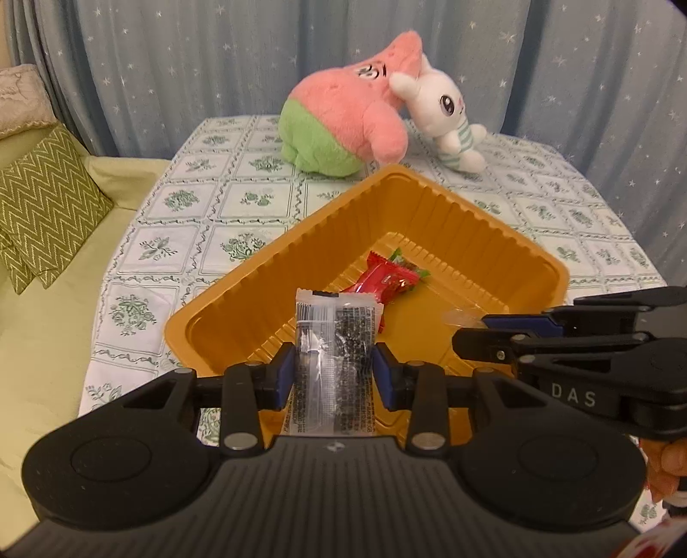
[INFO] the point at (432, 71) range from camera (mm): 381
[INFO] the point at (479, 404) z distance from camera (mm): 77
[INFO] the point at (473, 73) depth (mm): 524
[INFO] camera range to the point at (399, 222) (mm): 333
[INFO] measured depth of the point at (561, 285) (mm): 231
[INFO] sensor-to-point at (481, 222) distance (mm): 279
